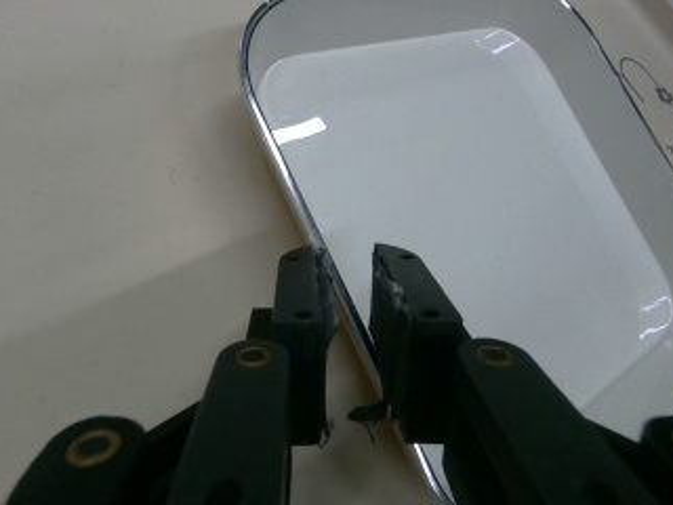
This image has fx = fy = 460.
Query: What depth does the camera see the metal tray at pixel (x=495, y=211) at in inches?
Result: 6.5 in.
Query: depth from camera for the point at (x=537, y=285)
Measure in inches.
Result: 6.3 in.
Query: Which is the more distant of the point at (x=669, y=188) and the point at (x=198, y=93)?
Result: The point at (x=669, y=188).
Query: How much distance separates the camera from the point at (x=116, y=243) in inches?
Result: 4.3 in.
